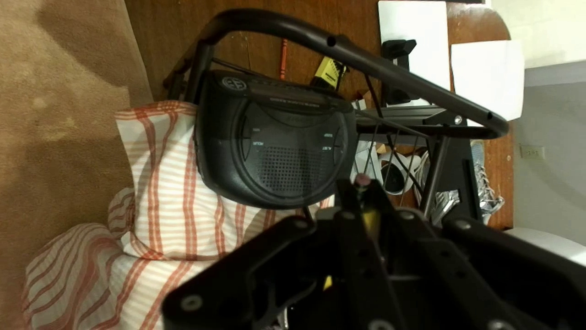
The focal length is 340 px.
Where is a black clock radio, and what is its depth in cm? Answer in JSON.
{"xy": [275, 126], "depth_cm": 25.3}
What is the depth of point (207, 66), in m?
0.271
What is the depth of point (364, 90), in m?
0.728
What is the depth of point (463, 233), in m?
0.115
